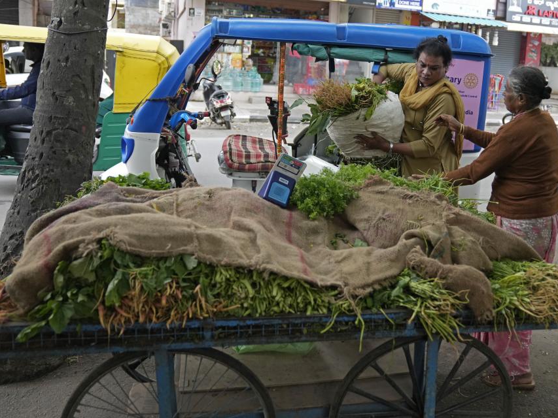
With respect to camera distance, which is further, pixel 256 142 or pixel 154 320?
pixel 256 142

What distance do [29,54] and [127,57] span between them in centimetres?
114

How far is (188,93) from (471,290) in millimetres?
3744

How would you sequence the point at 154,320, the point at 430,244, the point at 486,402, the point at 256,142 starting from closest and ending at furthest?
1. the point at 154,320
2. the point at 430,244
3. the point at 486,402
4. the point at 256,142

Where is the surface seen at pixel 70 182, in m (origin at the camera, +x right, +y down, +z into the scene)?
(-1.32, -0.17, 3.54)

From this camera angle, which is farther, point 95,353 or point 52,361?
point 52,361

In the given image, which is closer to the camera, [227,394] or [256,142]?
[227,394]

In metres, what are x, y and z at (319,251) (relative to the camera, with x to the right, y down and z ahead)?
(0.19, 0.20, 2.65)

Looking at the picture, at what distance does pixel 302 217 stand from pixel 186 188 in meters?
0.64

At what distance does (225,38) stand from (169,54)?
102 inches

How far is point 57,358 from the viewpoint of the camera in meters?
3.51

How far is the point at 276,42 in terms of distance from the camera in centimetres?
511

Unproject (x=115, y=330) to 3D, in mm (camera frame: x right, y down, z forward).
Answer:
(-628, 466, 2147)

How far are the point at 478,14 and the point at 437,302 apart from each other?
1875cm

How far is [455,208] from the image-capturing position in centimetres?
276

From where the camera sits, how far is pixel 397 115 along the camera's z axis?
151 inches

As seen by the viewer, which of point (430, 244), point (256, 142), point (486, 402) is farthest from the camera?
point (256, 142)

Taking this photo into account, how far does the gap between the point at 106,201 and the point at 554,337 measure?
11.3 ft

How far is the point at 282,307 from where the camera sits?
2.27 meters

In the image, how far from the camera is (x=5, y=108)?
752 cm

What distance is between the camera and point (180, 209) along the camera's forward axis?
8.71 ft

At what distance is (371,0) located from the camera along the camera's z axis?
17598mm

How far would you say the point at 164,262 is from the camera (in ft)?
7.32
